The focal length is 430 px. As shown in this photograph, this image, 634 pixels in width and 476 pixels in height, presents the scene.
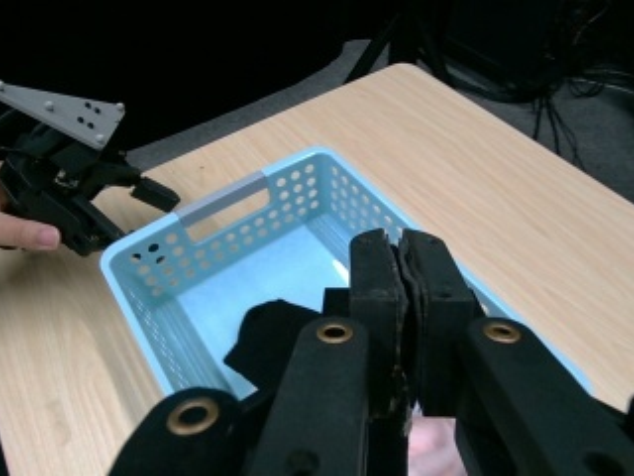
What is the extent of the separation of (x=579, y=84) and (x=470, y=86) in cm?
45.1

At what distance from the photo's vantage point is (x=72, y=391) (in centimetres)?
35.8

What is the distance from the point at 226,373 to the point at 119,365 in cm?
9.0

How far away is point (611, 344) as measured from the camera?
34.7 cm

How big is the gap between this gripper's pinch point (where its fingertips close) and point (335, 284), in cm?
29.1

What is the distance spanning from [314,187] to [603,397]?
0.305 meters

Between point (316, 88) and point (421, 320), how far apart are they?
155.4 cm

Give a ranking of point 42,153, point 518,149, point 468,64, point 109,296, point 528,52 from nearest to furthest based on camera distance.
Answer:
point 42,153 < point 109,296 < point 518,149 < point 528,52 < point 468,64

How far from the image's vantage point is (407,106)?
22.35 inches

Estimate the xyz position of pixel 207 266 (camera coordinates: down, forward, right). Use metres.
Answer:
(0.026, 0.400, -0.098)

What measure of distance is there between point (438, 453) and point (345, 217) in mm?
220

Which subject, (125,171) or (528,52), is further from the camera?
(528,52)

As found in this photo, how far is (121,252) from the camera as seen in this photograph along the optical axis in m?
0.337

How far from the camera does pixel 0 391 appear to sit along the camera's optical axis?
1.188 feet

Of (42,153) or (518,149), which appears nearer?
(42,153)

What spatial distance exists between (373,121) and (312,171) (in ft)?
0.611

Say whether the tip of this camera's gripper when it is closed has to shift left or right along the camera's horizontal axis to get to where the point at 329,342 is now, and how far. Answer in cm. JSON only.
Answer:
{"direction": "left", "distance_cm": 1.7}

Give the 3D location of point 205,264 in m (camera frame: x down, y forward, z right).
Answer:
(0.024, 0.396, -0.099)

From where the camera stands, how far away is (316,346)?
0.227 ft

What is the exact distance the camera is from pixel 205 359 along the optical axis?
364 millimetres

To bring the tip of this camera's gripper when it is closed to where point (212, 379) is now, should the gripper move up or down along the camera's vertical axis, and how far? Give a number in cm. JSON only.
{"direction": "down", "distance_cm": 10.7}

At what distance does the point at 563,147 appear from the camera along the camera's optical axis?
1420 mm

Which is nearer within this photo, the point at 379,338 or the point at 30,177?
the point at 379,338

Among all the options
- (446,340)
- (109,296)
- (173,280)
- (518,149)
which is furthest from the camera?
(518,149)

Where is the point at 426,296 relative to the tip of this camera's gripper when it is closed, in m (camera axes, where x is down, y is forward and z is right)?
(0.004, -0.034, 0.001)

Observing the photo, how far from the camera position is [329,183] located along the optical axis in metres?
0.415

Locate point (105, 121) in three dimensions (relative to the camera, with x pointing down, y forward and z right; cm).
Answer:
(-9.1, 35.3, -16.4)
